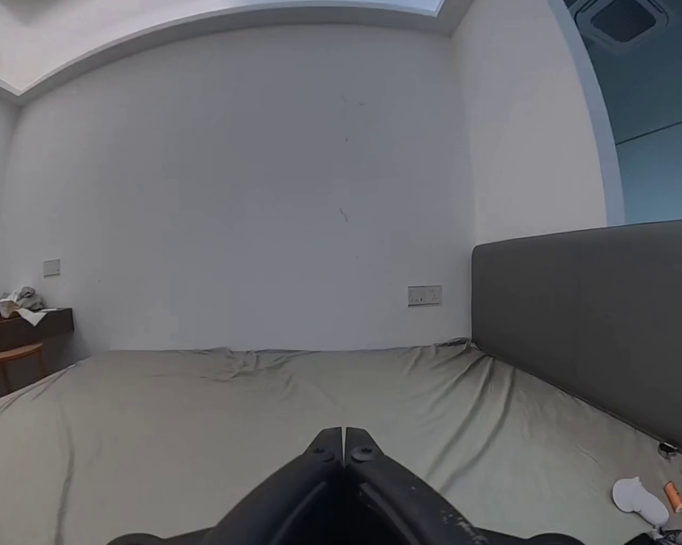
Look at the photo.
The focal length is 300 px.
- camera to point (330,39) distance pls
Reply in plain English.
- Looks like 4.7 feet.
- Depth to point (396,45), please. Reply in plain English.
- Somewhere near 4.7 feet.
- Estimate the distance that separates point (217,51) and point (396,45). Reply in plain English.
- Best guess: 3.4 feet.
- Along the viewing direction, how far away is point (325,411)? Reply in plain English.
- About 2.6 feet from the camera.
